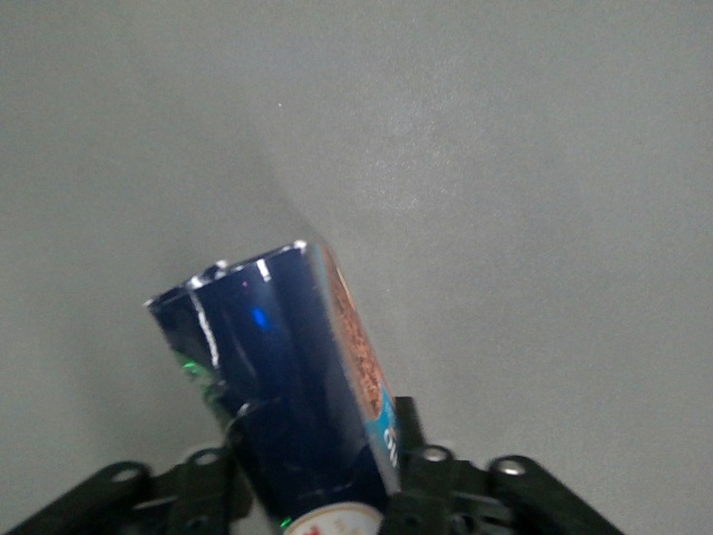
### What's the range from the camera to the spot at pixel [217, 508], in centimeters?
~9.2 centimeters

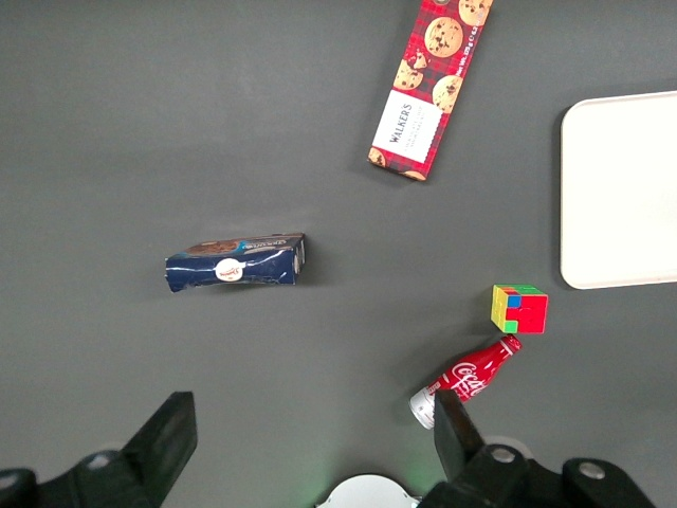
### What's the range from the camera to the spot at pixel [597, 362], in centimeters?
~59.6 centimeters

